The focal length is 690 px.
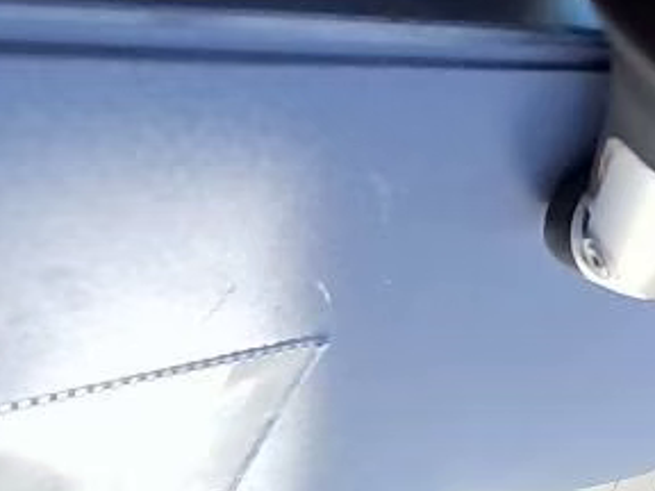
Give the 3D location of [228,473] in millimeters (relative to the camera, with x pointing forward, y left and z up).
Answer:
(157, 19, -46)

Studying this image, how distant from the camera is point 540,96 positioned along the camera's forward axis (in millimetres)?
74

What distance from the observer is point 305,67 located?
0.065m

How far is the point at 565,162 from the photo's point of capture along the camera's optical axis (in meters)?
0.085

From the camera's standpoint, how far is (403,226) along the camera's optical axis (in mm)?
91

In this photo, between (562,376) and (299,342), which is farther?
(562,376)

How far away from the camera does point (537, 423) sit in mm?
181

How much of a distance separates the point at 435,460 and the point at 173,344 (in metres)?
0.102

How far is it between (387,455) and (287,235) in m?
0.102

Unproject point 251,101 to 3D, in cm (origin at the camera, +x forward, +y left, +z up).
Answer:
(6.7, 0.7, 1.4)

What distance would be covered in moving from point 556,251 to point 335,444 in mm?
76

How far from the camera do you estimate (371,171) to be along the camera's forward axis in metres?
0.079

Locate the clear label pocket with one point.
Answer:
(89, 460)

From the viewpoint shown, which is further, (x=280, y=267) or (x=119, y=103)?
(x=280, y=267)

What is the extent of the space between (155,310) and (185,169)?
2.8cm

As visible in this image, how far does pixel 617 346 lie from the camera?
0.145 m

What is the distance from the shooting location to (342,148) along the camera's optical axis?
7.5cm

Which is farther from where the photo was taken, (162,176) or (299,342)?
(299,342)
